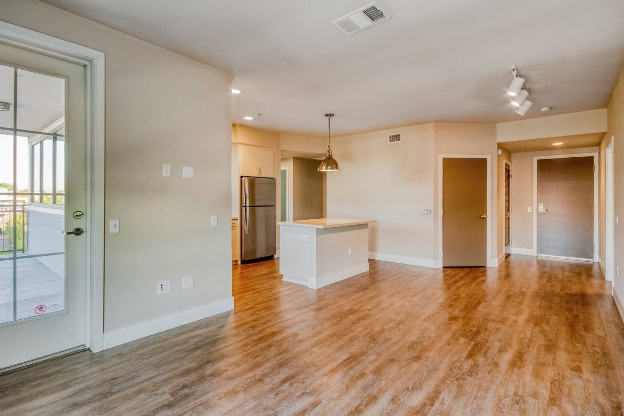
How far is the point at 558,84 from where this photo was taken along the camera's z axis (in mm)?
3824

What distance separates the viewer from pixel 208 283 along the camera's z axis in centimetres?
334

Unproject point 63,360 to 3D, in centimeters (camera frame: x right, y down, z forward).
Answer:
(-189, 115, 245)

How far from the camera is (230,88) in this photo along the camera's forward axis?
137 inches

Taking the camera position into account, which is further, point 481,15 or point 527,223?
point 527,223

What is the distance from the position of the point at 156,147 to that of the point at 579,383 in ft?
12.2

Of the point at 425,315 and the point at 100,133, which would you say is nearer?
the point at 100,133

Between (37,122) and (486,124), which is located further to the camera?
(486,124)

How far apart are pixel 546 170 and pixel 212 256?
6.94 metres

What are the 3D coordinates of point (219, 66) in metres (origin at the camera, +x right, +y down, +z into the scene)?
(-0.95, -1.47, 3.27)

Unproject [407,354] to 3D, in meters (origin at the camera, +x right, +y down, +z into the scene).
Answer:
(0.76, 1.17, 2.62)

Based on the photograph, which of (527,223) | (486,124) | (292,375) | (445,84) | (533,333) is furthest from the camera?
(527,223)

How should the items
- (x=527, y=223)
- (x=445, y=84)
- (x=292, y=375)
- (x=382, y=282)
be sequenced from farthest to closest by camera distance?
(x=527, y=223), (x=382, y=282), (x=445, y=84), (x=292, y=375)

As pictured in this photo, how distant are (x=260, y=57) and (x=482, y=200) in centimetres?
466

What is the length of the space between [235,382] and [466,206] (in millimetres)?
5049

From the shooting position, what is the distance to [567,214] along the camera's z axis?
6.58 m

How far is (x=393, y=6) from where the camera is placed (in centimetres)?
225

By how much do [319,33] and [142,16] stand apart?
1.37 meters

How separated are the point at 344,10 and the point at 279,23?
522mm

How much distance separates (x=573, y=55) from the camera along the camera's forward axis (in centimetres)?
305

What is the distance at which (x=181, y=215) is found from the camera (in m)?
3.09

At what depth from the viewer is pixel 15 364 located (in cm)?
231

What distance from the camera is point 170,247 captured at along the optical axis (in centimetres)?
302
